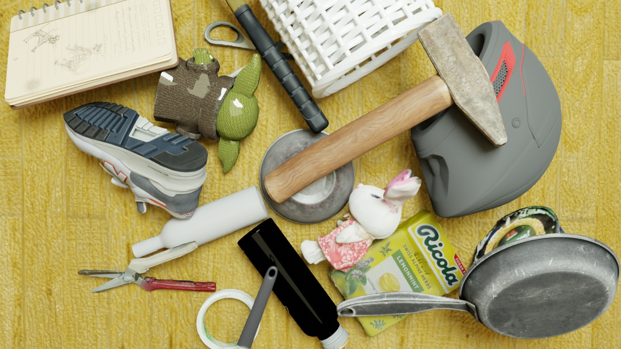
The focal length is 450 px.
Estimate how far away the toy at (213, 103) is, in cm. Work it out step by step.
Edges: (196, 49), (224, 173)
True size ≈ 17.7 cm
Size in the image = √((224 − 196)² + (173 − 49)²) = 127 px
Distance from the camera = focal length × true size / size in the image = 450 × 17.7 / 127 = 62.7 cm
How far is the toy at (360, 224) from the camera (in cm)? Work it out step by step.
Edges: (407, 169), (315, 264)
True size ≈ 18.3 cm
Size in the image = √((407 − 315)² + (264 − 169)²) = 132 px
Distance from the camera = focal length × true size / size in the image = 450 × 18.3 / 132 = 62.4 cm
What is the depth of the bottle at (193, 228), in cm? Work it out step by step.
Edges: (133, 253), (263, 200)
True size ≈ 20.3 cm
Size in the image = √((263 − 133)² + (253 − 200)²) = 140 px
Distance from the camera = focal length × true size / size in the image = 450 × 20.3 / 140 = 65.2 cm
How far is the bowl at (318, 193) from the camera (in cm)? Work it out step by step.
Edges: (258, 175), (355, 175)
True size ≈ 13.9 cm
Size in the image = 355 − 258 = 97 px
Distance from the camera = focal length × true size / size in the image = 450 × 13.9 / 97 = 64.5 cm
